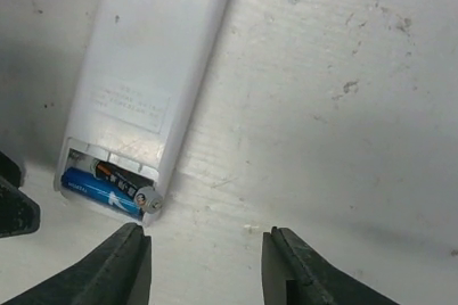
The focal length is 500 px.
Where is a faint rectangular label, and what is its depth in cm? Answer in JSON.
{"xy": [129, 104], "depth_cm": 22.5}
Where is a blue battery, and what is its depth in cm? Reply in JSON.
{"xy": [79, 181], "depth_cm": 24.1}
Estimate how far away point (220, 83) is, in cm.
23.2
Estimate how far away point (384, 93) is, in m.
0.218
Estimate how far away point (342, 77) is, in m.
0.220
